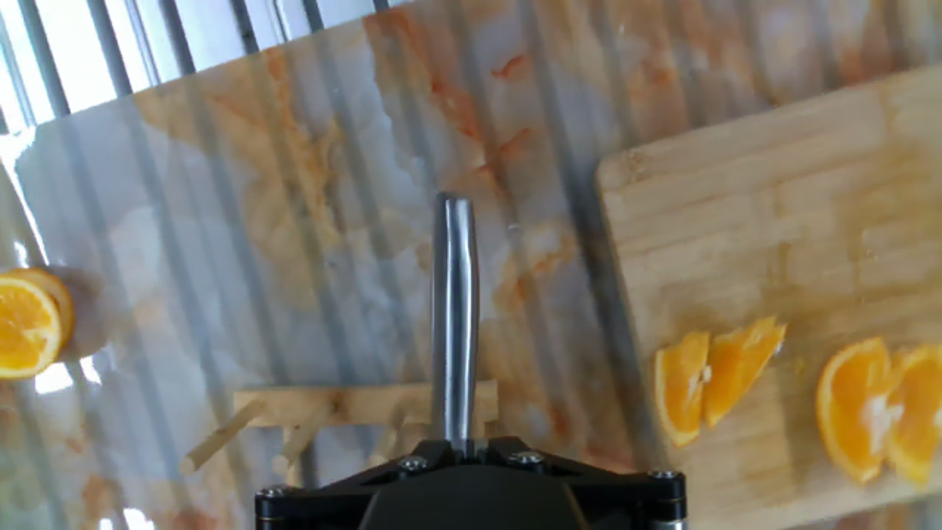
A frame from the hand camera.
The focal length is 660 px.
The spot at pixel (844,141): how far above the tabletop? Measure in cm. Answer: 1.7
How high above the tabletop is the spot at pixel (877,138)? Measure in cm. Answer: 1.7
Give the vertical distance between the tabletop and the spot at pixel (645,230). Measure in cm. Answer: 1.7
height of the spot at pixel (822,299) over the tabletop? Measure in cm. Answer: 1.7
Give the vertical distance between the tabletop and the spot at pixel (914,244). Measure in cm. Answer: 1.7
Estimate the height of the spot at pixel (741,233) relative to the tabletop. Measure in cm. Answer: 1.8
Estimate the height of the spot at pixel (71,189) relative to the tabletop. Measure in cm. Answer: 0.0
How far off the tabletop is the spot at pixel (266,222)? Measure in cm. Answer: 0.0
